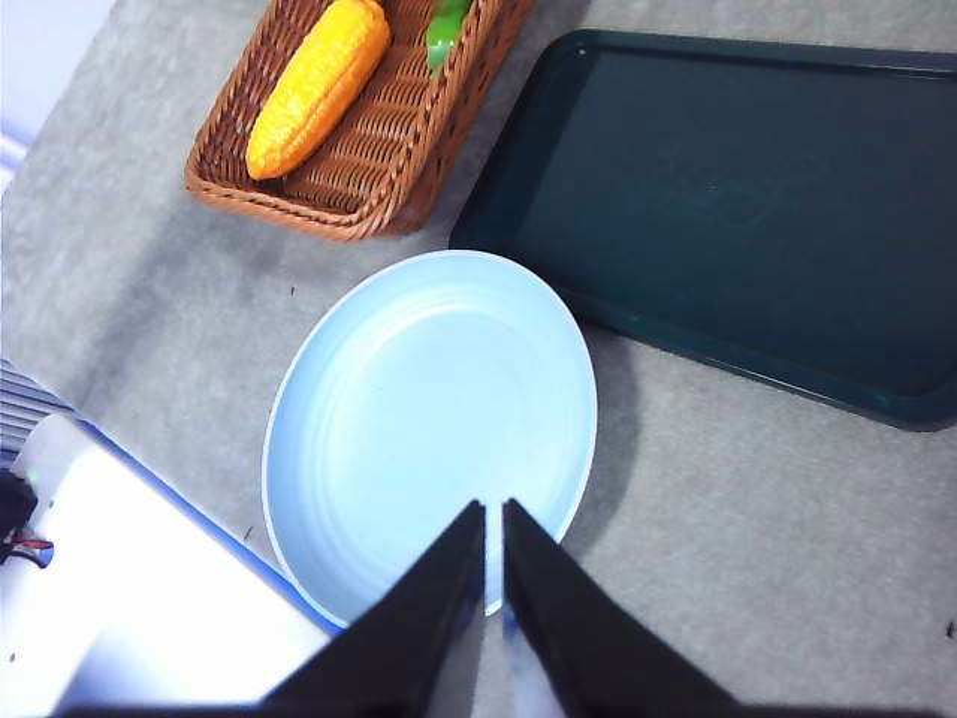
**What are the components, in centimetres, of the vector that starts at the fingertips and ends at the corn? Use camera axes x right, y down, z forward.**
[-11.2, -20.4, 31.1]

